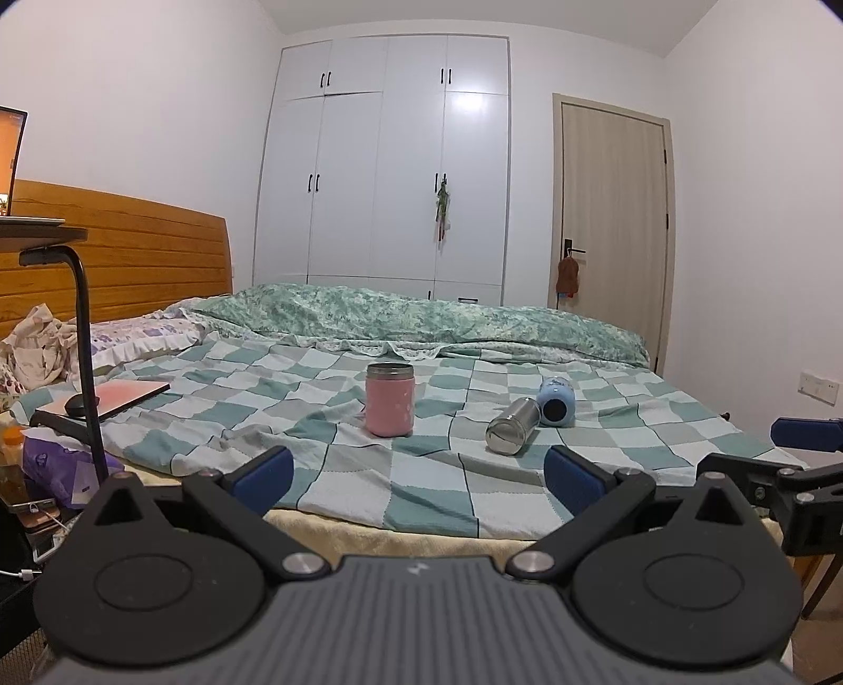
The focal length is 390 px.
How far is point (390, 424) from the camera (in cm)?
61.0
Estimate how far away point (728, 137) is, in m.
1.473
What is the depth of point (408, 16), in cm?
207.0
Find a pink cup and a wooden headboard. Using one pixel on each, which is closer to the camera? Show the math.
Pink cup: at (390, 383), depth ~ 60.7 cm
Wooden headboard: at (147, 255), depth ~ 138.2 cm
Comparison: 60.7 < 138.2
Answer: pink cup
